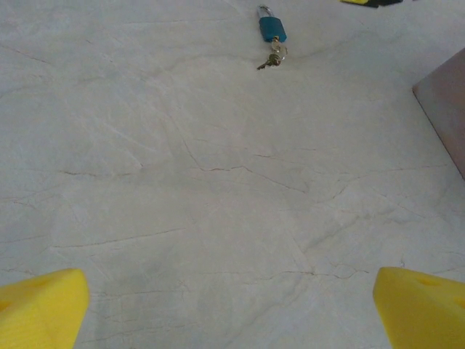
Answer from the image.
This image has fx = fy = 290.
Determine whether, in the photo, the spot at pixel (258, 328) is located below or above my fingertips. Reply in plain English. In the photo, the spot at pixel (258, 328) is below the fingertips.
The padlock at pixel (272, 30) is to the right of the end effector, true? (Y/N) Y
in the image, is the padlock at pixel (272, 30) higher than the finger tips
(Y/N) Y.
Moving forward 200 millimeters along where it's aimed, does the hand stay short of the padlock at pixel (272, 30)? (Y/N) Y
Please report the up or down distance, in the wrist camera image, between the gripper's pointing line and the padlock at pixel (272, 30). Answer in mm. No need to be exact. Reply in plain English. About 79 millimeters up.
